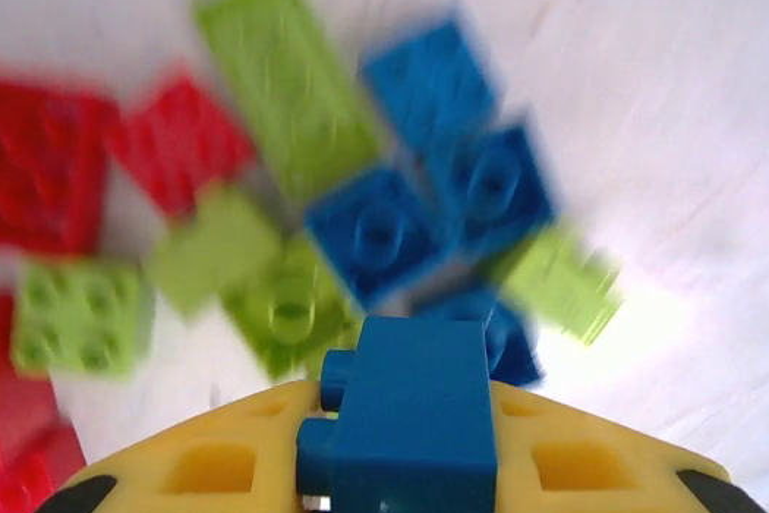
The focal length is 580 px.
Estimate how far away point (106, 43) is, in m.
0.173
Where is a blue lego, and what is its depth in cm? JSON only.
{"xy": [405, 463], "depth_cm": 6.3}
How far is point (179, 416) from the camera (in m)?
0.182
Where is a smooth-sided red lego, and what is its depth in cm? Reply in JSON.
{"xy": [180, 142], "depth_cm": 15.9}
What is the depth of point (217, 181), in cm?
16.0
